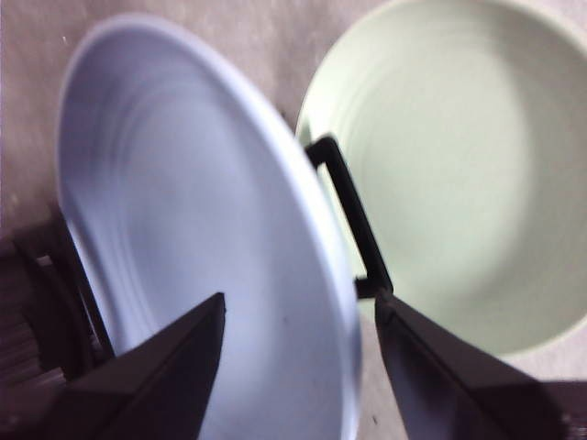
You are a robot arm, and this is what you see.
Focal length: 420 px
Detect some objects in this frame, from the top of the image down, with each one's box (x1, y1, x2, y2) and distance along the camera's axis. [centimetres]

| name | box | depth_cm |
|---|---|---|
| pale green bowl | [297, 0, 587, 354] | 22.8 |
| black plastic handle | [305, 137, 393, 298] | 25.9 |

